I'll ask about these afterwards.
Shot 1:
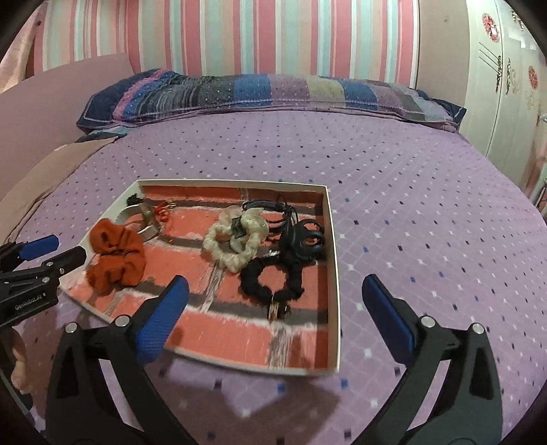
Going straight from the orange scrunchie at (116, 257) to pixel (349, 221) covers 30 cm.
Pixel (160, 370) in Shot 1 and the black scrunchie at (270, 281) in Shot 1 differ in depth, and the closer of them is pixel (160, 370) in Shot 1.
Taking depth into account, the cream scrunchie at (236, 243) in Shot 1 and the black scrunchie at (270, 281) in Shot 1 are 6 cm apart.
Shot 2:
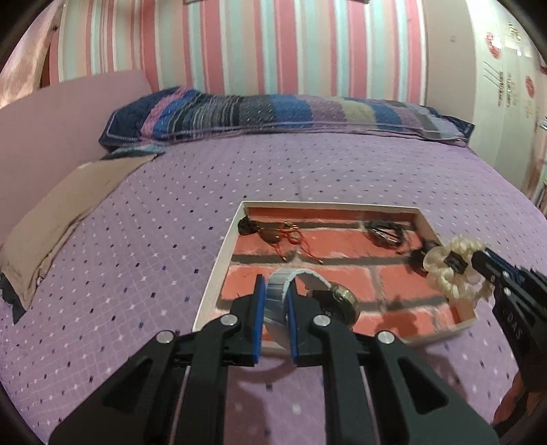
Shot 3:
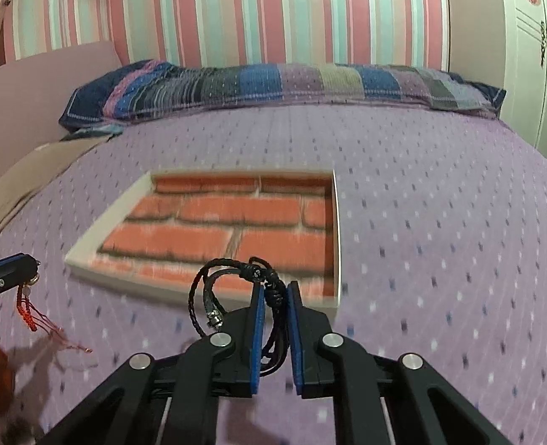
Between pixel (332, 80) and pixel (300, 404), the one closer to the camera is pixel (300, 404).
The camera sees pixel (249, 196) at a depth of 41 cm.
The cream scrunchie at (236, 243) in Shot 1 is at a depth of 24 cm.
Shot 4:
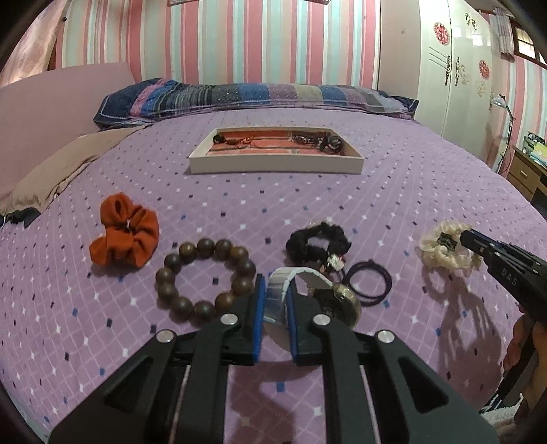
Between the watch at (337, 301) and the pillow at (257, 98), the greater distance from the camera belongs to the pillow.
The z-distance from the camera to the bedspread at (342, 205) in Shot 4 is 29 cm.
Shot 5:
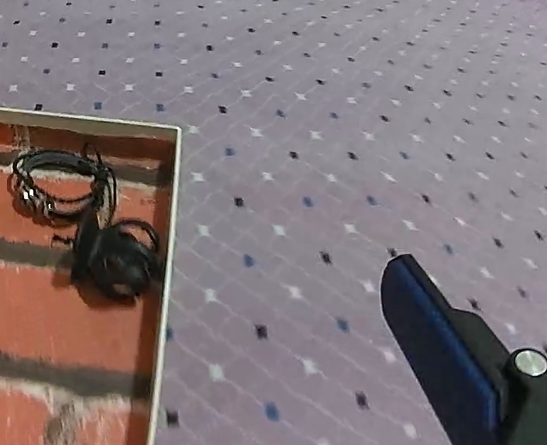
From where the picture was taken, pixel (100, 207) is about 31 cm away.
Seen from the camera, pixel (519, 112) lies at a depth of 52 cm.
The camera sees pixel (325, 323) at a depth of 30 cm.
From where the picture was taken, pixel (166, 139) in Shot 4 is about 60 cm away.
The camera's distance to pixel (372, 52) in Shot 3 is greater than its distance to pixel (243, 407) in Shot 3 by 114 cm.
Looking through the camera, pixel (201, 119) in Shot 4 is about 84 cm away.
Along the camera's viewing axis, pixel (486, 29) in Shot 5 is 69 cm out.
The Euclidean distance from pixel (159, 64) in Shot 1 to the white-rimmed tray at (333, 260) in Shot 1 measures 180 cm.
